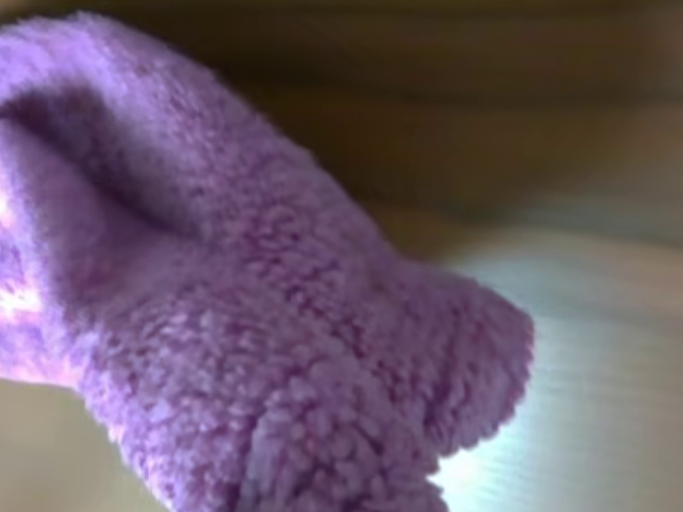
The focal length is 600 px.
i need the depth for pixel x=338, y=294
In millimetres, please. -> 95 millimeters
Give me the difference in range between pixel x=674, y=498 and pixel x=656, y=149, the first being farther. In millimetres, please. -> 33 millimeters
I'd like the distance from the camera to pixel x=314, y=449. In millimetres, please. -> 72 millimeters
